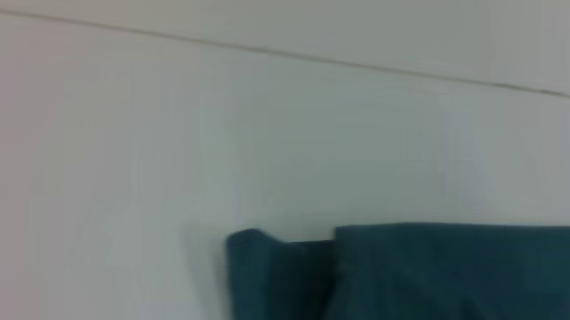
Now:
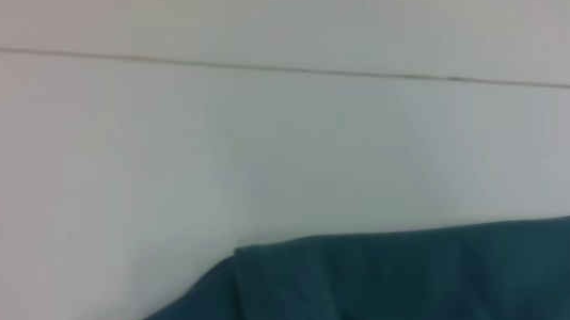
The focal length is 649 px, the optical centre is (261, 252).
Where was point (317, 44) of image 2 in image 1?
[416, 48]
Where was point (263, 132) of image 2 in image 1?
[366, 127]
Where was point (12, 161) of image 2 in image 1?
[147, 134]
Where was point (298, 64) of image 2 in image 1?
[398, 66]
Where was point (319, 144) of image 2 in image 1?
[418, 142]
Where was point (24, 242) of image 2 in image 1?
[158, 207]
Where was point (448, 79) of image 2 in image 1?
[538, 91]
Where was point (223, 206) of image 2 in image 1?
[330, 191]
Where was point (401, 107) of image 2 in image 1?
[494, 113]
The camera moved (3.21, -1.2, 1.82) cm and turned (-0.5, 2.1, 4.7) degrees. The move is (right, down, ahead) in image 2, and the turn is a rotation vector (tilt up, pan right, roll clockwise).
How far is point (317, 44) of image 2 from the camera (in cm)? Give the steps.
Match in image 1: (416, 48)
Lens distortion: small
With the camera's turn undone = (416, 48) rotated by (0.5, -2.1, -4.7) degrees = (374, 32)
Parallax in x = 374 - 317 = 57 px
Pixels from centre = 374 - 261 = 113 px
Depth = (focal length * move right - pixels from centre * move ahead) / parallax = (649 * 3.21 - 113 * 1.82) / 57 = (2083.29 - 205.66) / 57 = 1877.63 / 57 = 32.9 cm
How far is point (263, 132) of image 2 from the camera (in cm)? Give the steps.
Match in image 1: (366, 127)
Lens distortion: small
With the camera's turn undone = (366, 127) rotated by (0.5, -2.1, -4.7) degrees = (331, 115)
Parallax in x = 331 - 263 = 68 px
Pixels from centre = 331 - 261 = 70 px
Depth = (focal length * move right - pixels from centre * move ahead) / parallax = (649 * 3.21 - 70 * 1.82) / 68 = (2083.29 - 127.4) / 68 = 1955.89 / 68 = 28.8 cm
